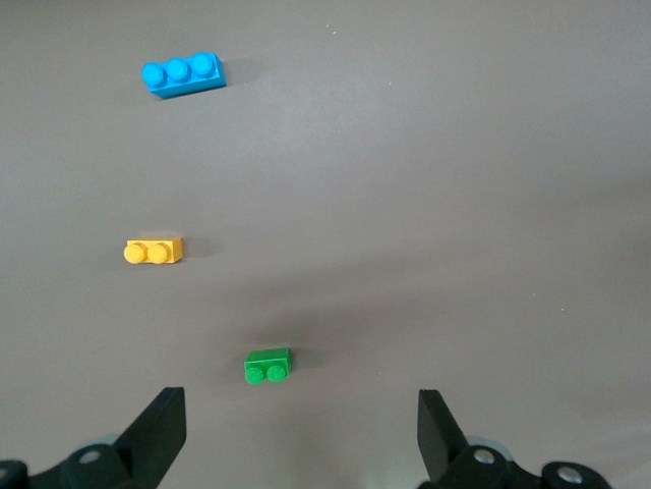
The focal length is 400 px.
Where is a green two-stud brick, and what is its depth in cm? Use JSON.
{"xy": [268, 365], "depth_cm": 56.9}
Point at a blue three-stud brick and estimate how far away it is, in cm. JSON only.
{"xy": [183, 74], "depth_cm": 49.5}
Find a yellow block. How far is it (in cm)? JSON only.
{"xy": [154, 249], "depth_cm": 52.8}
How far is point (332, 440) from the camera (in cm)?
64.2
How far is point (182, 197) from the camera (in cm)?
56.6
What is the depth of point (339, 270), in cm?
59.3
